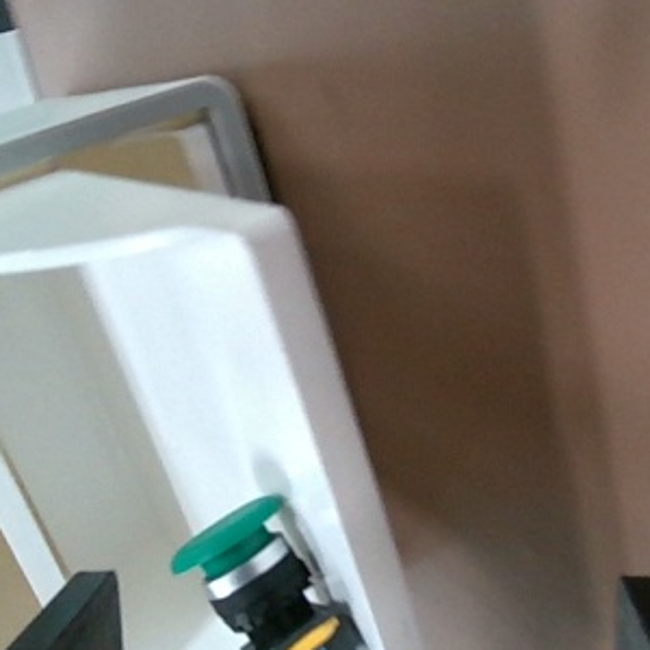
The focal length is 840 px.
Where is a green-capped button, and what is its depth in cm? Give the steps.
Pixel: (228, 542)
Edges: (182, 574), (283, 506)
Size in pixels = √((283 − 182)² + (574 − 506)²) = 122 px
Real size ≈ 3.6 cm
Distance = focal length × real size / size in pixels = 840 × 3.6 / 122 = 24.8 cm
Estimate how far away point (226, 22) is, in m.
0.359
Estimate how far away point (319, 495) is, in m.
0.213
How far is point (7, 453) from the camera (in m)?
0.352
